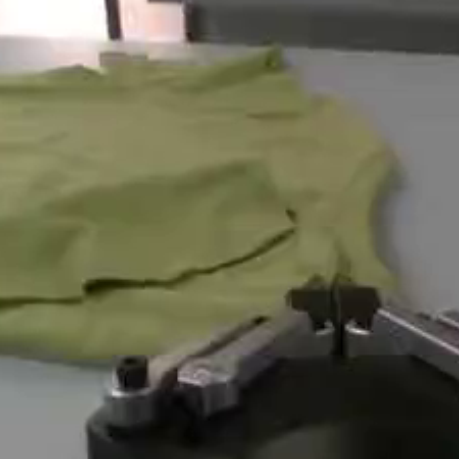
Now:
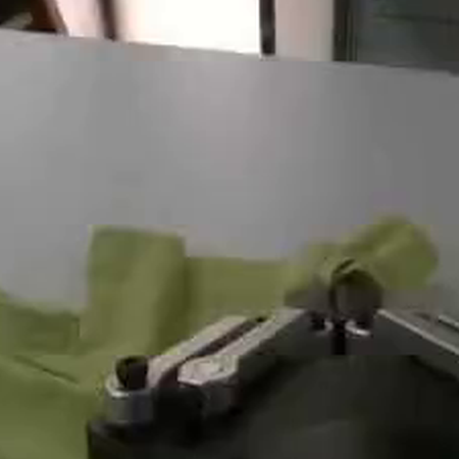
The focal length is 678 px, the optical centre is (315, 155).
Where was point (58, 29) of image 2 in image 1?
out of view
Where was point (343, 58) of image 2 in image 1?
hidden
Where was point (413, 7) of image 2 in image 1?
[254, 36]
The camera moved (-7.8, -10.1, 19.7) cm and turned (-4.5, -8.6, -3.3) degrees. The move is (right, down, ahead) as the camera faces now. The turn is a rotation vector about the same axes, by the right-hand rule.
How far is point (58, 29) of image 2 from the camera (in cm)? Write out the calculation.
In image 1: out of view, so can't triangulate
Depth by eye: about 160.1 cm
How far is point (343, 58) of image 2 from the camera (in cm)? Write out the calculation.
In image 1: hidden, so can't triangulate
Depth by eye: about 139.9 cm
